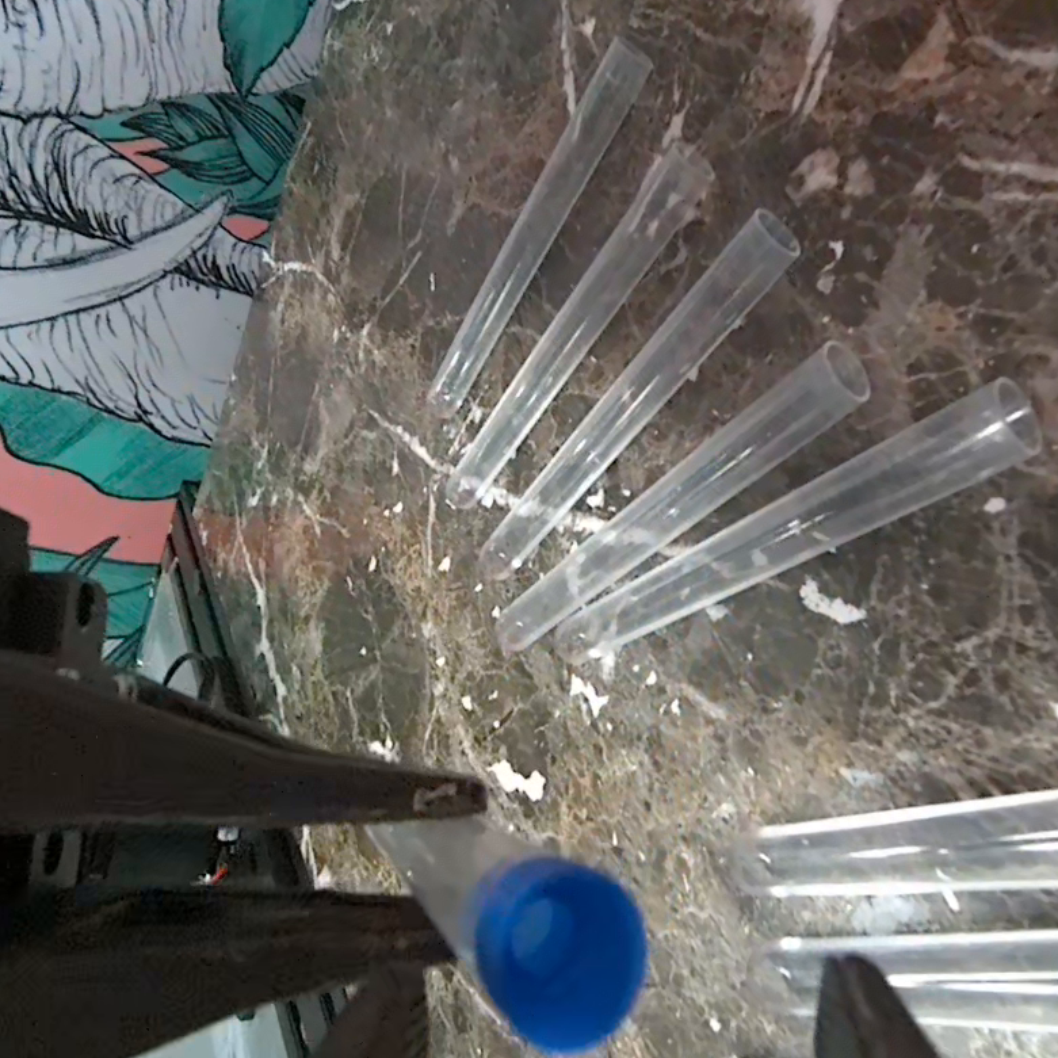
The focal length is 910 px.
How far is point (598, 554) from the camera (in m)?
0.275
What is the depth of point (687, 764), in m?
0.237
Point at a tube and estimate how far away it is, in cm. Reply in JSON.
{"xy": [821, 390], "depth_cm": 20.7}
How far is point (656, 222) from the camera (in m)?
0.282
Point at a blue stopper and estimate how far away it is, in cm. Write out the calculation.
Position in the image: (558, 927)
Opposite edges: (474, 955), (646, 955)
Span in the image = 646 - 474 = 172 px
Real span ≈ 1.7 cm
Distance = focal length * real span / span in the image = 910 * 1.7 / 172 = 9.0 cm
